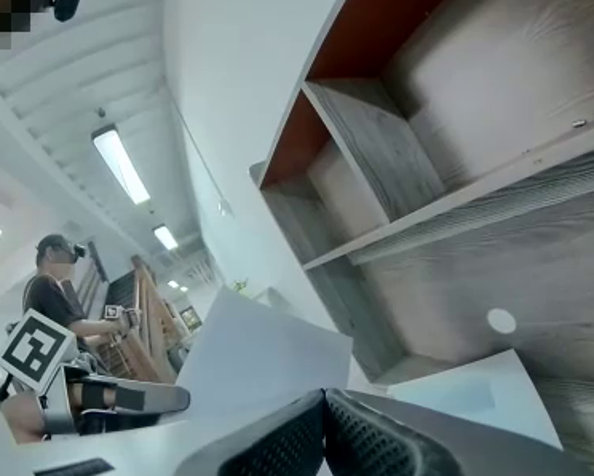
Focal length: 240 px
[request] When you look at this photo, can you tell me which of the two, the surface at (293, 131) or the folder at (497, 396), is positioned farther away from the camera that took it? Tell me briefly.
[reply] The surface at (293, 131) sits farther back.
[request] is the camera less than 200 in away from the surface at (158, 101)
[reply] yes
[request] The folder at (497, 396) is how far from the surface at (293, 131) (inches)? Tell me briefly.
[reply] My estimate is 20.0 in.
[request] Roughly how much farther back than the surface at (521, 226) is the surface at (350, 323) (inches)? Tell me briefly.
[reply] The surface at (350, 323) is 12.2 in farther back.
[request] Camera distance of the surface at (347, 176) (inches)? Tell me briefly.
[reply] Estimated at 19.1 in.
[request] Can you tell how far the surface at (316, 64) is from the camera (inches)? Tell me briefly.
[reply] Around 10.3 in.
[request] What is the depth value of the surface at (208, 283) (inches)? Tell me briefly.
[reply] Close to 157.6 in.
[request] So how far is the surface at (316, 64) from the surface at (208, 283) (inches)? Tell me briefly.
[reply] I'd say 163.6 in.
